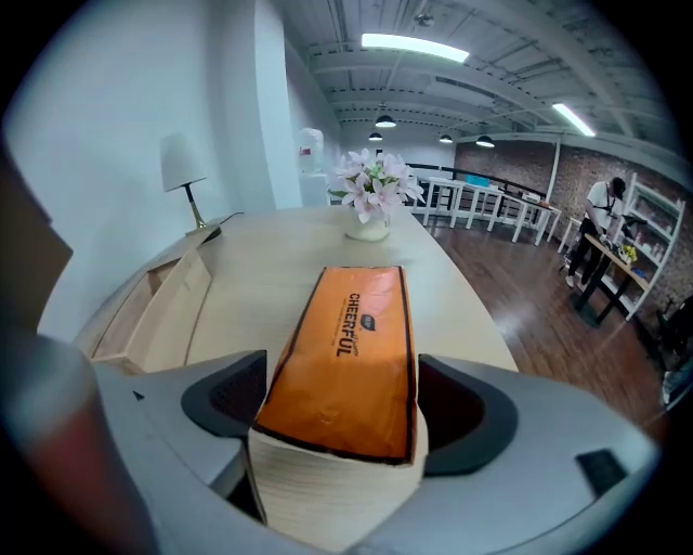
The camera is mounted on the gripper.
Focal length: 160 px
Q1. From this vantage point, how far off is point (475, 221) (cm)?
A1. 267.4 centimeters.

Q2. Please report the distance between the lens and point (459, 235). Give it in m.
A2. 2.142 meters.

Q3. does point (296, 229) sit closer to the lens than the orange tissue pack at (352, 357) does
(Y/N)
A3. N.

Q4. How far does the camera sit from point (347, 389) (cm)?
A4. 6.7 centimeters.

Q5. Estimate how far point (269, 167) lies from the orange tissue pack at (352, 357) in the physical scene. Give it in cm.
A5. 117.5 centimeters.

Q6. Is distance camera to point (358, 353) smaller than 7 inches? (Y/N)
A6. Y.

